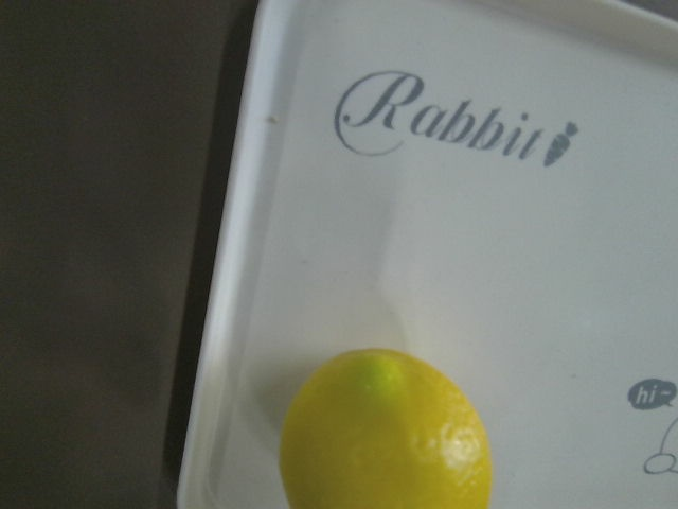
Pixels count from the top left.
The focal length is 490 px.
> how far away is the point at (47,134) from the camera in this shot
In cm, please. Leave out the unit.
14.0
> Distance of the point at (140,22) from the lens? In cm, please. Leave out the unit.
13.7
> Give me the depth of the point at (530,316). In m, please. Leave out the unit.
0.197
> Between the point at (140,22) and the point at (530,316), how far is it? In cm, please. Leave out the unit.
17.0
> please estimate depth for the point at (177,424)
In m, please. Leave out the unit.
0.176
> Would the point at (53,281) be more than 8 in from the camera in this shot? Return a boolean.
False
